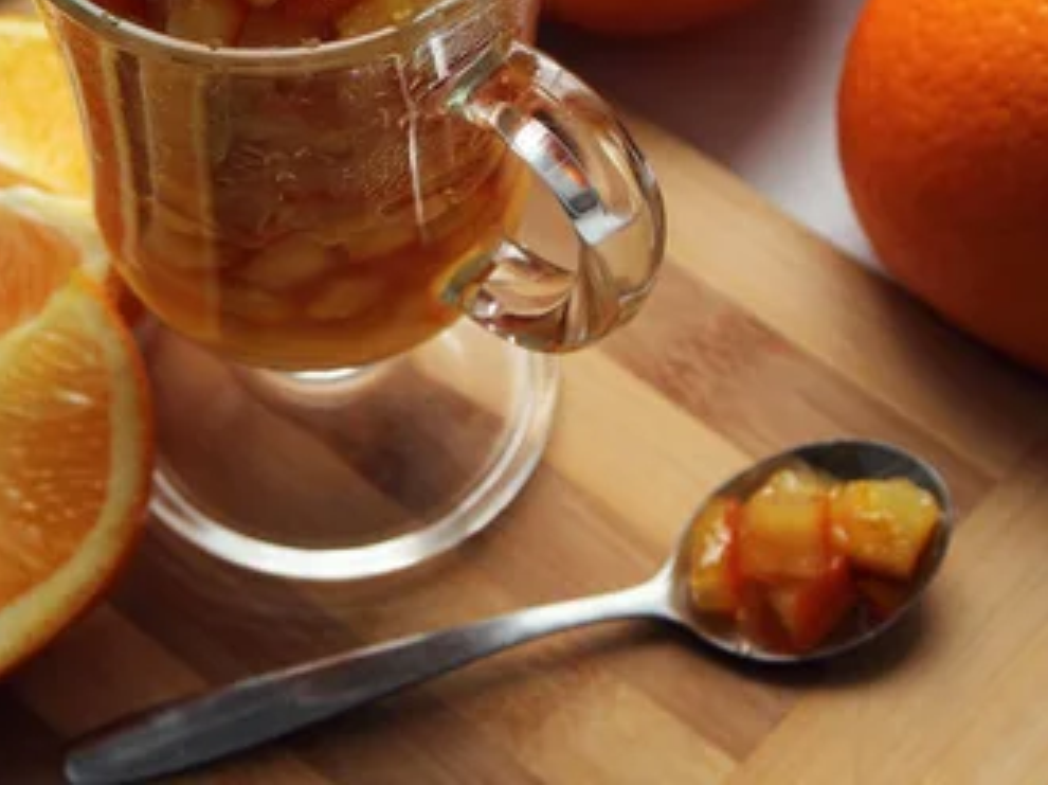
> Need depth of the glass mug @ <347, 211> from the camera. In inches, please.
Around 19.2 inches.
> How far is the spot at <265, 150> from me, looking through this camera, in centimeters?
Around 47.4 centimeters.
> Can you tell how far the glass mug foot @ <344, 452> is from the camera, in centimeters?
Around 56.1 centimeters.
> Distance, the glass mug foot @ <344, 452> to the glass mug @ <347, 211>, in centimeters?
Around 8.4 centimeters.
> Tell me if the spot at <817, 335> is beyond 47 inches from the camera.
No.
